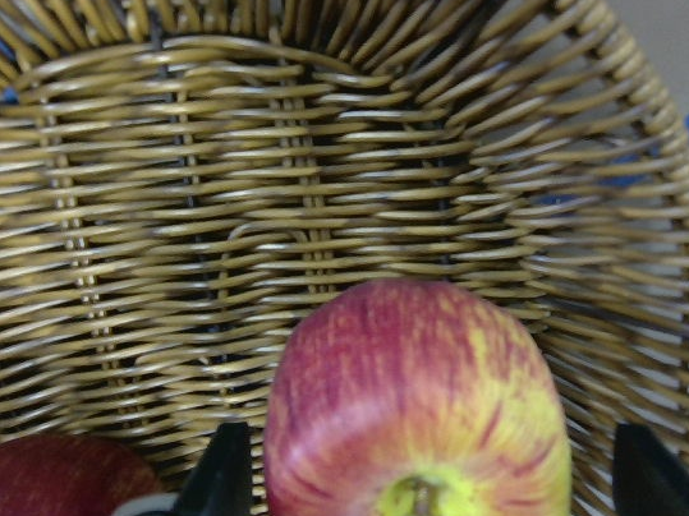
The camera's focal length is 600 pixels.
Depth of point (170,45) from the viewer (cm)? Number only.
15.7

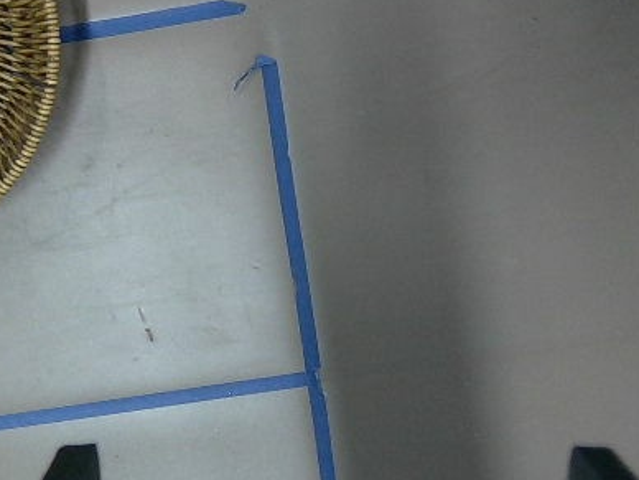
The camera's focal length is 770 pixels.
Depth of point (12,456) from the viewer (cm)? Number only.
49.4

